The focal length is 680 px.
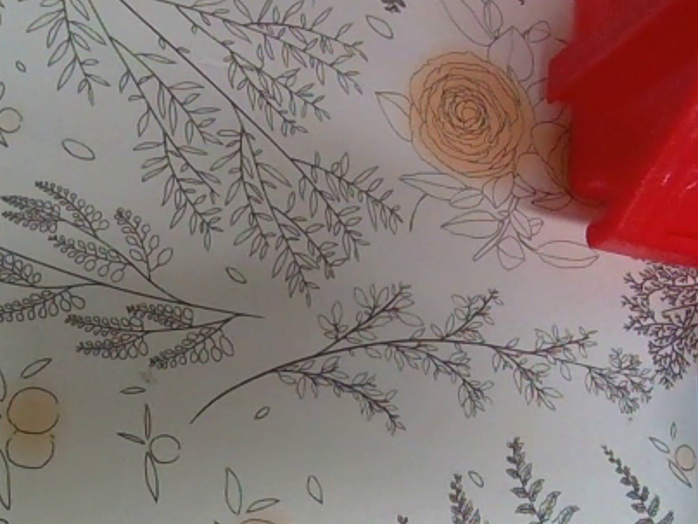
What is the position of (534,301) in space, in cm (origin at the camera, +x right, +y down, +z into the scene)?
(5.2, 1.1, 18.9)

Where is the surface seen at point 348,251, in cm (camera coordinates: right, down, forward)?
(0.0, -0.2, 17.6)

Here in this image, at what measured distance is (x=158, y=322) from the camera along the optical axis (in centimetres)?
15.7

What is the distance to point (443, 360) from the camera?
17.6 centimetres

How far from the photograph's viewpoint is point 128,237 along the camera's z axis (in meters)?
0.160

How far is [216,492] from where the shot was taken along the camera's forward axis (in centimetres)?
15.1

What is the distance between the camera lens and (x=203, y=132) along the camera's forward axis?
0.564 ft

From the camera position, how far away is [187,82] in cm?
17.4

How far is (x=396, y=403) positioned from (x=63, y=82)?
114 mm

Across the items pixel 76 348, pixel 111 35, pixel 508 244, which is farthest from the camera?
pixel 508 244

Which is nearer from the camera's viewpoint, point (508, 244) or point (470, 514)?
point (470, 514)

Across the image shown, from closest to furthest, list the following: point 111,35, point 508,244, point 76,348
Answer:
1. point 76,348
2. point 111,35
3. point 508,244

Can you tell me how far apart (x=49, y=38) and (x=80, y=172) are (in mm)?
35

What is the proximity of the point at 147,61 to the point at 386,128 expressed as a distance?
0.065m

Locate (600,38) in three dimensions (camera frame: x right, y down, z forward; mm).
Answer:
(67, -59, 183)

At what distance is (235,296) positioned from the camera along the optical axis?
16.4 centimetres

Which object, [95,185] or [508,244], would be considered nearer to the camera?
[95,185]

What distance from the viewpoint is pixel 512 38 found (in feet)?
0.690

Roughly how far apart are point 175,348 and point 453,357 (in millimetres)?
72

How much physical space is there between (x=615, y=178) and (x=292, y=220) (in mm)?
86

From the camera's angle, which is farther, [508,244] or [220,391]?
[508,244]

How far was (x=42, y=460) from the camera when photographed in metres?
0.141

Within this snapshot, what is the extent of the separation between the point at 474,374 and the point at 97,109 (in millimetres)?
116
